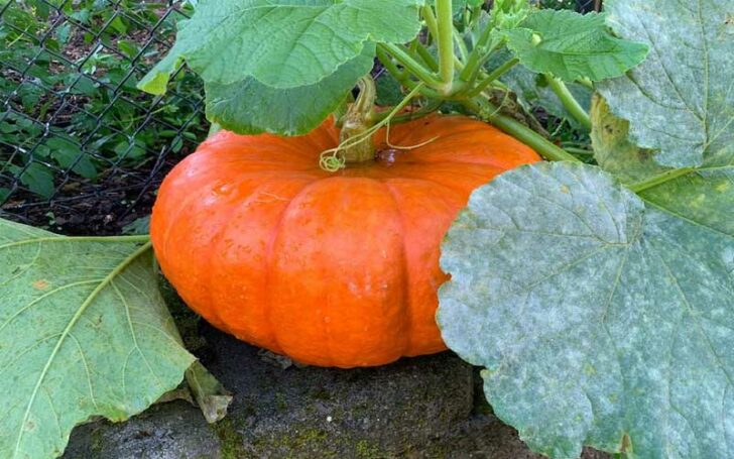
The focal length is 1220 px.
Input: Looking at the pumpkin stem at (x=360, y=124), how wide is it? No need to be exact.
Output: 1 inch
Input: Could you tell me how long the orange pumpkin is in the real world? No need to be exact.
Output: 13 inches
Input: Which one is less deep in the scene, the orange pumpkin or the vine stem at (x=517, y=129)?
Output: The orange pumpkin
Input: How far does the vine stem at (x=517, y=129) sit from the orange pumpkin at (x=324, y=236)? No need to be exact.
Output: 11 inches
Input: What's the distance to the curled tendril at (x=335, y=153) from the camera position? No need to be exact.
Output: 42 inches
